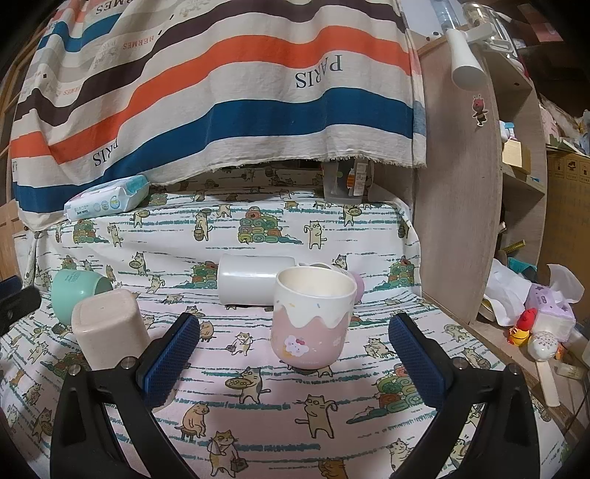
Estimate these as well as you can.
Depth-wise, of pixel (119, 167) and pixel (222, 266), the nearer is pixel (222, 266).
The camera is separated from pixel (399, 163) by 33.4 centimeters.
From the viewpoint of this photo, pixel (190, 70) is 29.5 centimeters away.
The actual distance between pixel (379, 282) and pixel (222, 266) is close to 30.2 centimeters.
